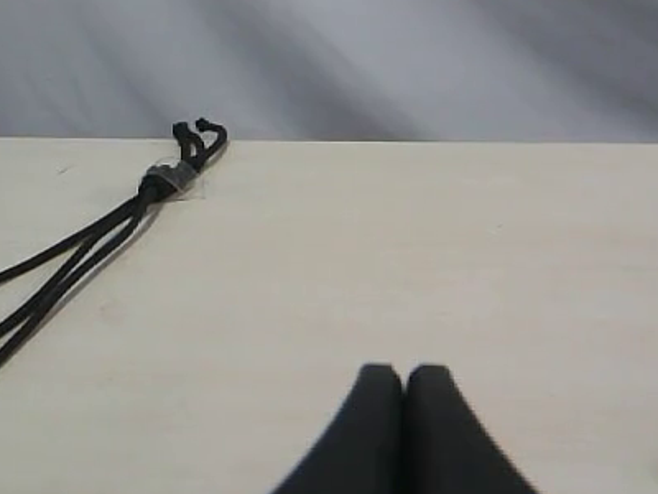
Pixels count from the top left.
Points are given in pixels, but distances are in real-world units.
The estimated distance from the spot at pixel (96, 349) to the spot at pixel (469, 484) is 42.9 centimeters.
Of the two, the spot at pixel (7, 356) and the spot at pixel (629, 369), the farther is the spot at pixel (7, 356).
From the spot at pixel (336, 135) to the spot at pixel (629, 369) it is 71.6 centimeters.
